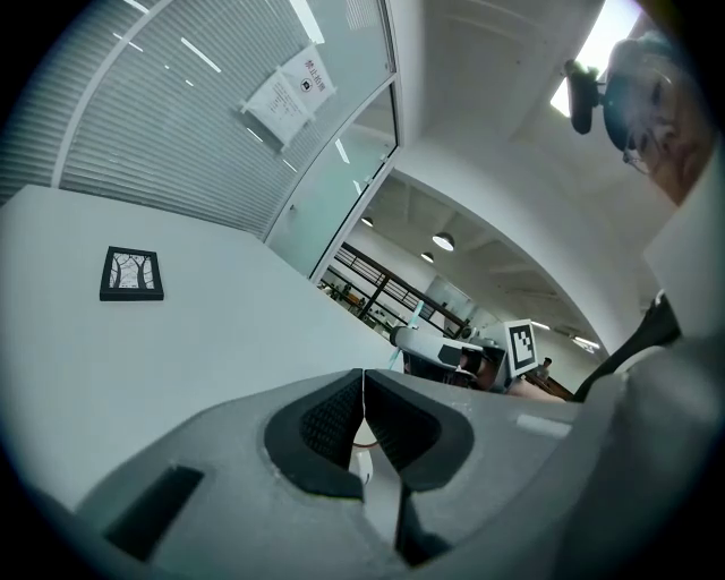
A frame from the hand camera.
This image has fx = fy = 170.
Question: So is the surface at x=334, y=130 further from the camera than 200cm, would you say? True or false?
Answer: False

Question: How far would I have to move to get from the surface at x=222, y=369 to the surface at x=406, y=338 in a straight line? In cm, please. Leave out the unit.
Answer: 25.3

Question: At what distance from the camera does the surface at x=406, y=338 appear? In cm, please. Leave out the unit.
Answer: 18.7

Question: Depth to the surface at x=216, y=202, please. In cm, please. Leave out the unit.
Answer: 60.9

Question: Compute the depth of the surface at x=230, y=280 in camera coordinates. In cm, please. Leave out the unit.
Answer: 37.7

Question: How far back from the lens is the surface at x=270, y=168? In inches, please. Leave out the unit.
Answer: 29.3

